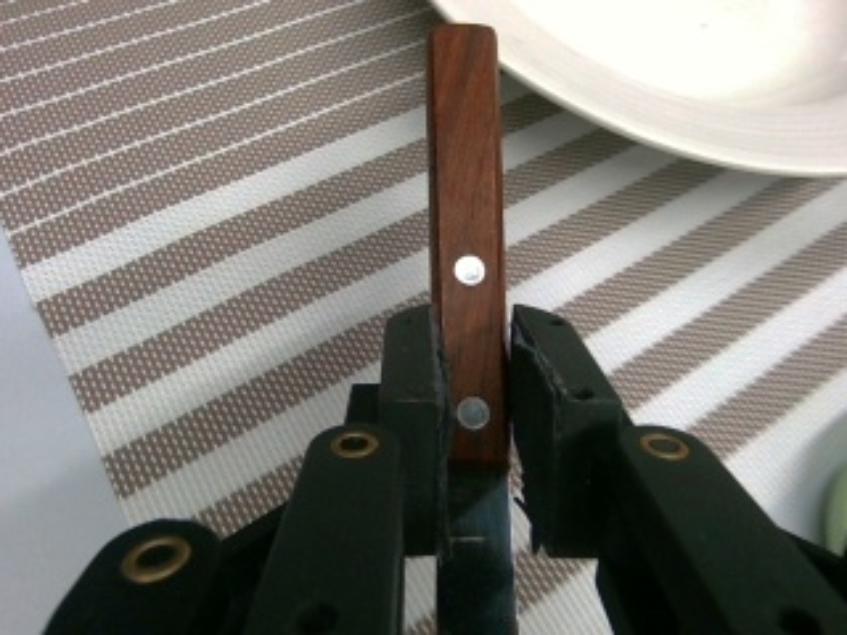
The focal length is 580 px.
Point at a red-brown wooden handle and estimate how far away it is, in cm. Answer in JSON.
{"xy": [464, 115], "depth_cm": 10.0}
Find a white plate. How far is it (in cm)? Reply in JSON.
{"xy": [784, 85], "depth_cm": 18.6}
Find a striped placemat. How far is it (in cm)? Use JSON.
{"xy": [194, 130], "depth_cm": 17.1}
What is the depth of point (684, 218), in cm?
17.6
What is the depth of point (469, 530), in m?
0.086
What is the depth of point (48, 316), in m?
0.144
